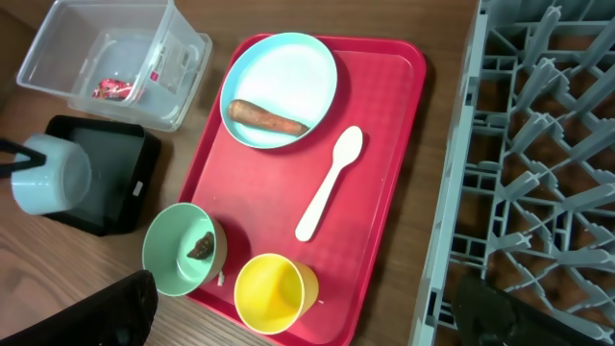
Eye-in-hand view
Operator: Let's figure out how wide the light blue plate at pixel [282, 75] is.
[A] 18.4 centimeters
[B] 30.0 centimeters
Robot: A
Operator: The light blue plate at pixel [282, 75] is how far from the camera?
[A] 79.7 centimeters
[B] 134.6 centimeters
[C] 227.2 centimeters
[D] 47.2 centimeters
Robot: D
